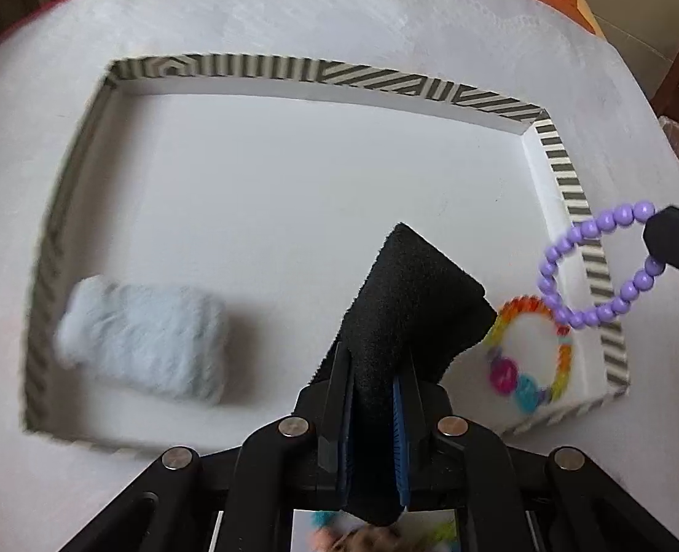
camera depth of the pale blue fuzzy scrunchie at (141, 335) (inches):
5.5
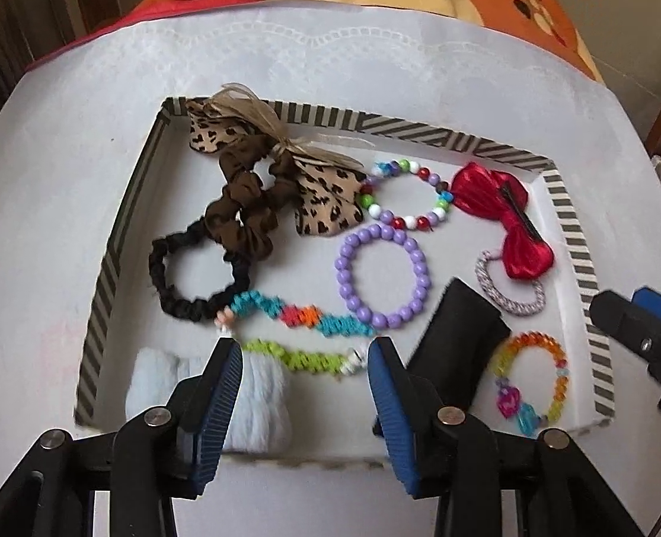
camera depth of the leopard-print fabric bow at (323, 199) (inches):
9.4
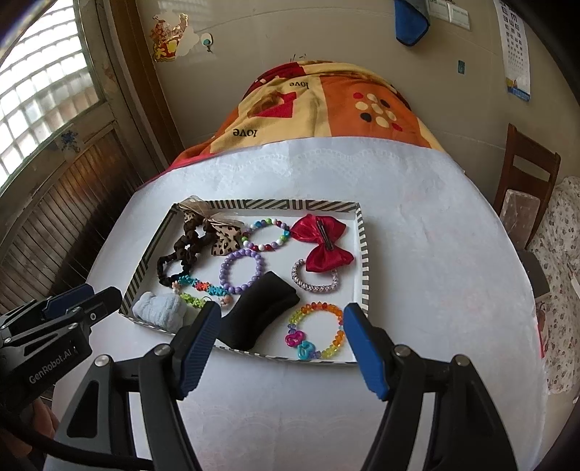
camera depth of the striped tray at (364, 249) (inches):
10.6
